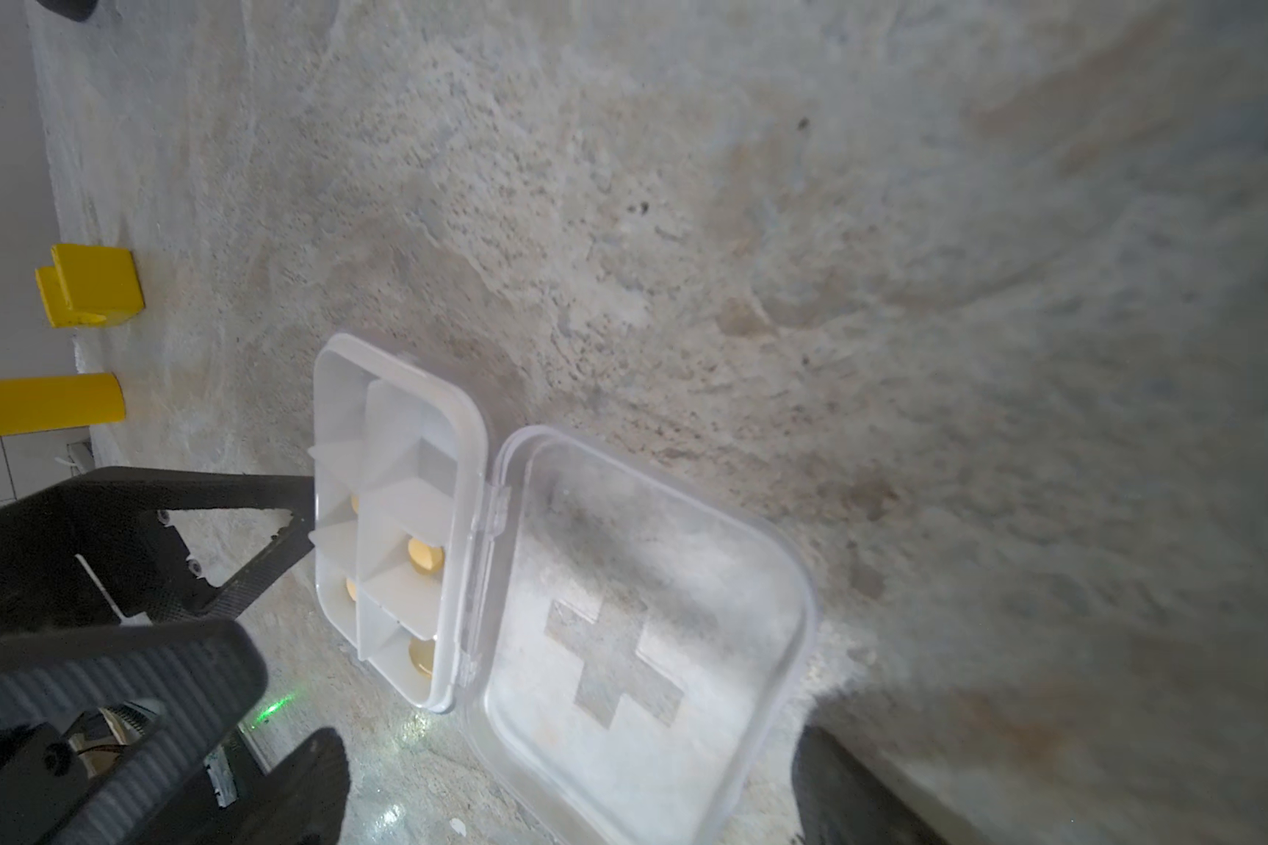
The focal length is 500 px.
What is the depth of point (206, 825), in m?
0.302
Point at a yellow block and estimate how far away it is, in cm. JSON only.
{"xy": [92, 286], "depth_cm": 25.2}
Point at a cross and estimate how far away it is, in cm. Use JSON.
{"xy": [615, 665], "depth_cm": 12.2}
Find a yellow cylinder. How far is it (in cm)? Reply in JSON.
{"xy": [50, 403], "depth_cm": 30.0}
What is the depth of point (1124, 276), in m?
0.061
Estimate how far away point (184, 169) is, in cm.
20.7
